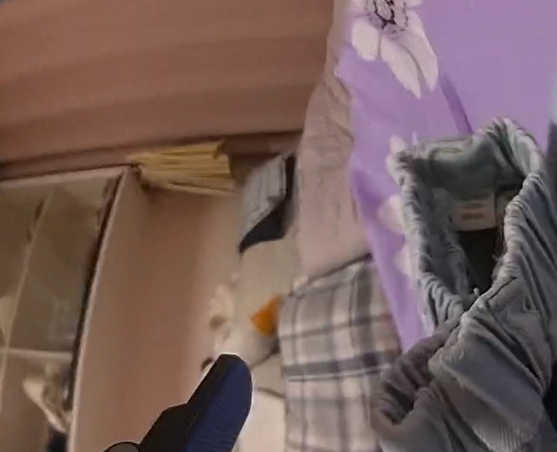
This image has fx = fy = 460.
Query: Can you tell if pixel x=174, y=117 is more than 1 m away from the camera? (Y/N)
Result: Y.
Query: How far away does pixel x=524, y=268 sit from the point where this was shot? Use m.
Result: 0.104 m.
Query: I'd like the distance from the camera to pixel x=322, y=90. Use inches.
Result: Looks like 50.6 in.
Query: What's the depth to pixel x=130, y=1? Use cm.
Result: It's roughly 129.5 cm from the lens.
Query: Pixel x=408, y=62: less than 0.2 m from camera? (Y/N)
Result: N.
